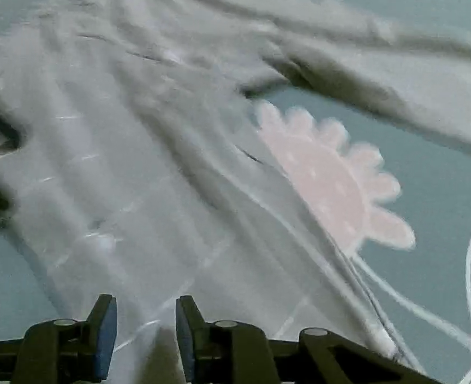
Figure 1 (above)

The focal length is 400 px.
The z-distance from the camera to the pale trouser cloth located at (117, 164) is 23.9 cm.
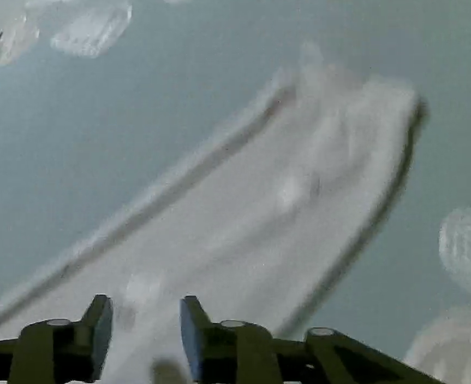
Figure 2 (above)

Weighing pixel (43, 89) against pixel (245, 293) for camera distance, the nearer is pixel (245, 293).
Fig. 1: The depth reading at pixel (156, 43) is 31.3 cm.
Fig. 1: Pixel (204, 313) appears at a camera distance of 18.8 cm.
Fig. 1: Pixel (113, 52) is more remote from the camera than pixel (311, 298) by 11.1 cm.
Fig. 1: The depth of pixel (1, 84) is 29.0 cm.
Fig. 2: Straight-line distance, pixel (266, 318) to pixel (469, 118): 18.3 cm.
